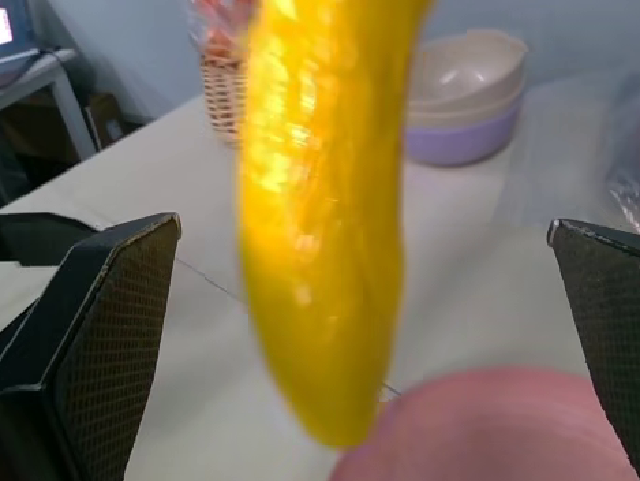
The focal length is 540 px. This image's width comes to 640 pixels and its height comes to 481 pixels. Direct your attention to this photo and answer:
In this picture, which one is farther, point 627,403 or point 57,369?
point 627,403

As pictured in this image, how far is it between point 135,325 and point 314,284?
0.109 ft

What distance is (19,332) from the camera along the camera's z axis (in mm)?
63

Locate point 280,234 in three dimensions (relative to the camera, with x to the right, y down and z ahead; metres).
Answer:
(-0.007, -0.001, 0.101)

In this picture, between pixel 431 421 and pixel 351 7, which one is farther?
pixel 431 421

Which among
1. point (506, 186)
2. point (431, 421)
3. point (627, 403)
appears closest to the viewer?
point (627, 403)

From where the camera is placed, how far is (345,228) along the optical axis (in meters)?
0.101

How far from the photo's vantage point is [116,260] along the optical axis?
0.074 metres

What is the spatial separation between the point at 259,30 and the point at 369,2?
23mm

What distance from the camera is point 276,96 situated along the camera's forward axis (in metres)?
0.100

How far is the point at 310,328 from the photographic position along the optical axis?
10.0 cm

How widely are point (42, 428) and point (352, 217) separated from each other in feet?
0.204

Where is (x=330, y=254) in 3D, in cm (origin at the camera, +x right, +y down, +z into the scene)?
(0.2, 0.3, 9.9)

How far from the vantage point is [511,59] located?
507 mm

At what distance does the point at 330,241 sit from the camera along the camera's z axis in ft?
0.329

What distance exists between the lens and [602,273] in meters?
0.089

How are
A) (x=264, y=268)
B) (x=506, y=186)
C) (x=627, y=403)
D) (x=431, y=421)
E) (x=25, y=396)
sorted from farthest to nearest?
(x=506, y=186)
(x=431, y=421)
(x=264, y=268)
(x=627, y=403)
(x=25, y=396)

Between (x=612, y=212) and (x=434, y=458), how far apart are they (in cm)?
23.2

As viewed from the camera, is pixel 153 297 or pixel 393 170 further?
pixel 393 170

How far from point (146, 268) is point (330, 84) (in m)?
0.047

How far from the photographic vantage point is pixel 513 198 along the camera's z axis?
0.444 meters

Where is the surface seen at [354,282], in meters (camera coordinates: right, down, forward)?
(0.006, 0.007, 0.100)

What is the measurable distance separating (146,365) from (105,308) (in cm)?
1.8
